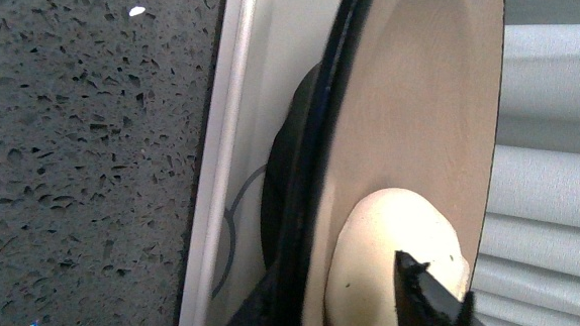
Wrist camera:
The gripper should point straight at the cream-white bun at [380, 270]. How far must it move in each in-plane direction? (Unit: centimetres)
Answer:
1.5 cm right and 1.8 cm down
How far ahead of the fingertips is the cream-white bun at [380, 270], measured along the gripper's pointing direction? (Unit: centimetres)
Answer:
1.7 cm
